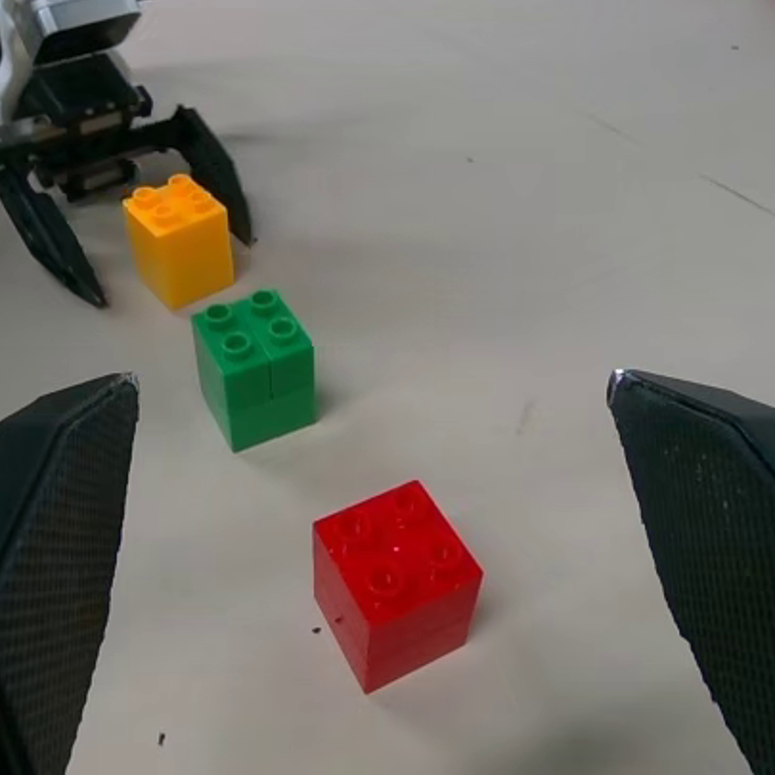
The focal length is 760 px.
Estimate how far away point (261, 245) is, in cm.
32.6
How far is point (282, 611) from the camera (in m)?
0.199
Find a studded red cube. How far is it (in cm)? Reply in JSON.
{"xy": [398, 578], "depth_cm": 16.5}
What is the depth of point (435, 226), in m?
0.331
